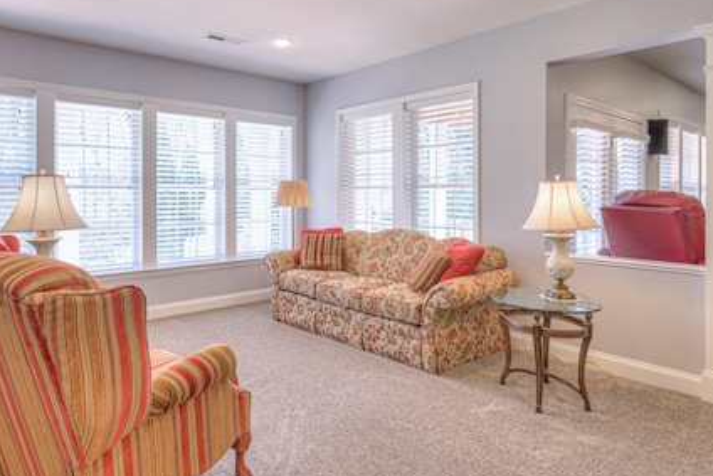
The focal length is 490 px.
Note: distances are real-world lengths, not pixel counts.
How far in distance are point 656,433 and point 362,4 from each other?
322cm

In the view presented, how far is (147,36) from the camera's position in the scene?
13.4ft

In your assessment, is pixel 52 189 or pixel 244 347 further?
pixel 244 347

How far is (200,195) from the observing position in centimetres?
524

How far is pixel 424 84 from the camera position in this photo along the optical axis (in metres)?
4.80

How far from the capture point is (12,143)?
12.9 feet

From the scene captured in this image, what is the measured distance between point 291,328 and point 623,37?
3501 millimetres

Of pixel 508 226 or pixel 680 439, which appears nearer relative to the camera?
pixel 680 439

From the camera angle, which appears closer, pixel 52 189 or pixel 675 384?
pixel 52 189

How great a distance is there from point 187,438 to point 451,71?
12.6 feet

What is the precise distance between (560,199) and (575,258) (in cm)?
85

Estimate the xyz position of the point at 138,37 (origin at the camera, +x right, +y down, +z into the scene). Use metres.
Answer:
(-1.96, -1.80, 4.13)

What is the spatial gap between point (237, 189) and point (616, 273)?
12.3 ft

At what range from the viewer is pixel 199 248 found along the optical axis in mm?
5266

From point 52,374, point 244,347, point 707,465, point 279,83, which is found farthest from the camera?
point 279,83

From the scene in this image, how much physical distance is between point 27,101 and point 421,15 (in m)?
3.43

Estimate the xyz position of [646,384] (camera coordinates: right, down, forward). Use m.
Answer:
(1.91, 0.96, 3.60)

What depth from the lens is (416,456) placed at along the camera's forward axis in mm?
2487

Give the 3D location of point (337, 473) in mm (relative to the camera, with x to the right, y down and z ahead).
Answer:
(-101, 1049, 2311)

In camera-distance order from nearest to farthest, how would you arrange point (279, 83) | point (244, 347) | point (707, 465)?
point (707, 465) → point (244, 347) → point (279, 83)

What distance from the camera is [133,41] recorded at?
13.8ft

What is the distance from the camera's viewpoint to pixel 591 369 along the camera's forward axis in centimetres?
383

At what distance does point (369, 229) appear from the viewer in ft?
18.1
